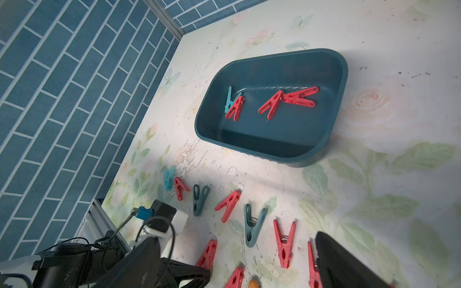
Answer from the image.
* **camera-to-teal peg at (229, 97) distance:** 36.7 centimeters
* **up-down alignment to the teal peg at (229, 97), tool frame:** up 2.1 centimeters
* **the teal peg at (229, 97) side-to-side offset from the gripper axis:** left 1.0 centimeters
